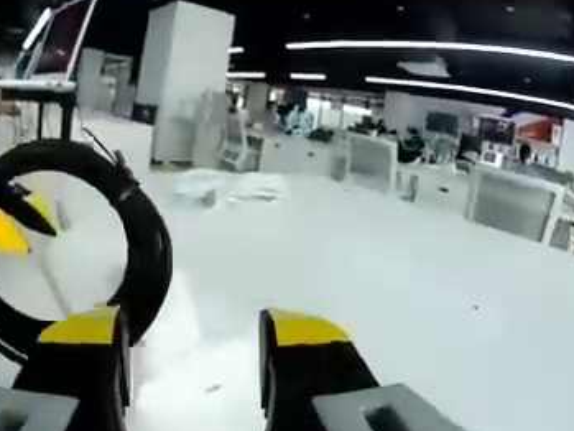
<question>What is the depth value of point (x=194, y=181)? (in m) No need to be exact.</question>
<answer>0.57m.</answer>
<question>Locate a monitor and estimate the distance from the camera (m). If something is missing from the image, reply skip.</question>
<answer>(x=55, y=35), 0.71m</answer>
